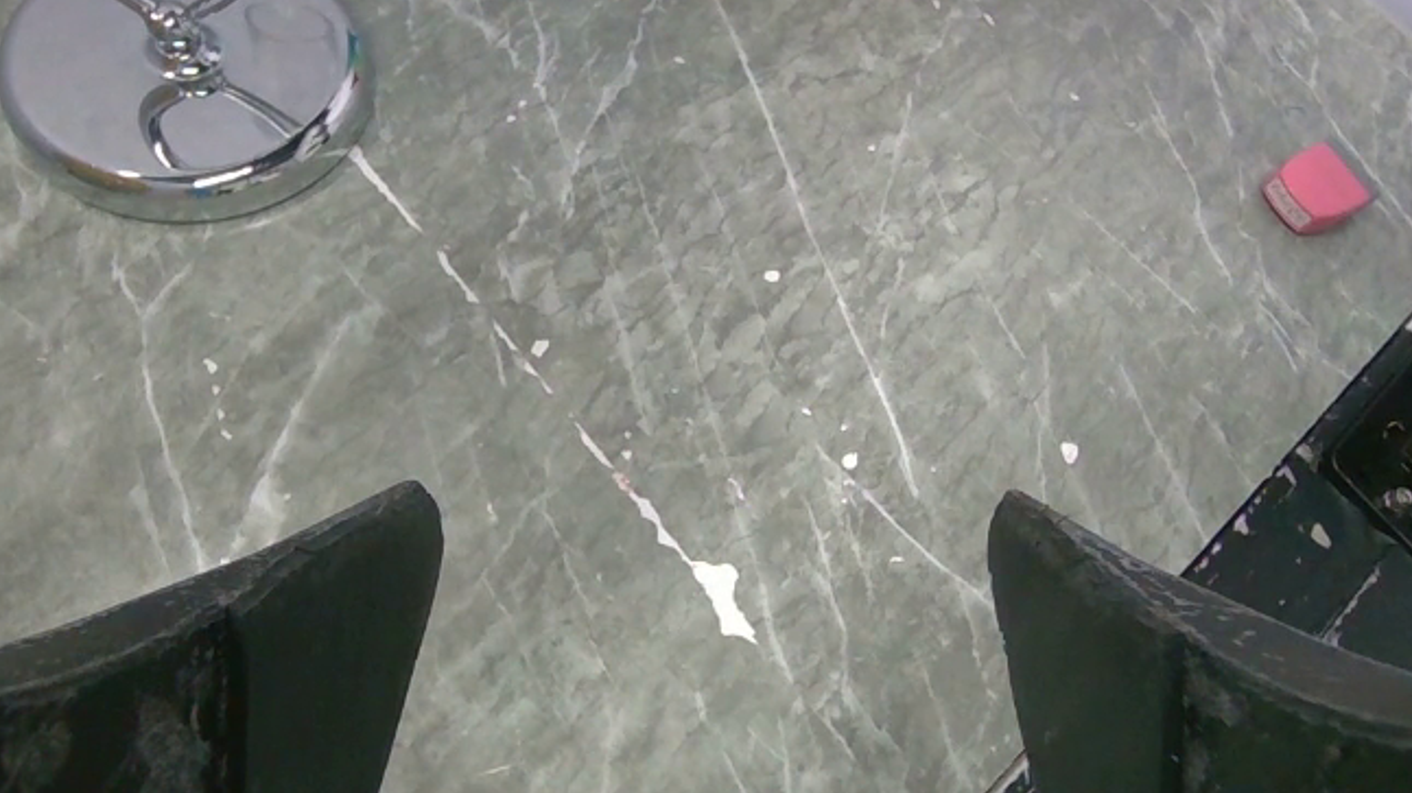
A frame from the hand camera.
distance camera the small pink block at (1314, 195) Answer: 20.1 inches
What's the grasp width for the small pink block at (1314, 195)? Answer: 1.9 inches
